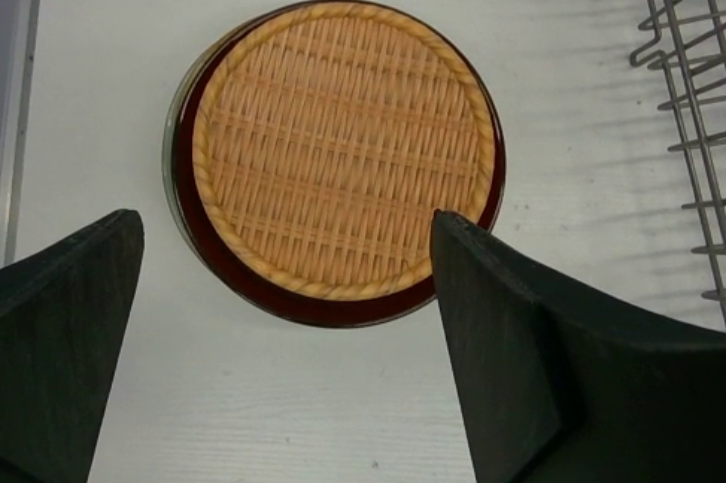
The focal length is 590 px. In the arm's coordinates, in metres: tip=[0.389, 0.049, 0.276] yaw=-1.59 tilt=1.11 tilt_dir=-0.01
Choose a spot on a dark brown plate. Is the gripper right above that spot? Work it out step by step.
Dark brown plate: pixel (348, 313)
Spot straight below the gripper: (306, 260)
Offset right in the image ≈ 0.024 m
Offset up in the image ≈ -0.030 m
Image right, in the arm's axes = (cos(yaw), sin(yaw)) = (cos(-1.59), sin(-1.59)) = (-0.019, -1.000)
Image up, in the arm's axes = (-sin(yaw), cos(yaw)) = (1.000, -0.019)
Move = offset right × image right + offset up × image up = 0.024 × (-0.019, -1.000) + (-0.030) × (1.000, -0.019) = (-0.030, -0.023) m
New position = tip + move = (0.389, 0.049) + (-0.030, -0.023) = (0.359, 0.026) m
Length of the move = √((-0.030)² + (-0.023)²) = 0.038 m
Lined up (within 0.02 m)? 0.038 ≥ 0.02, so no
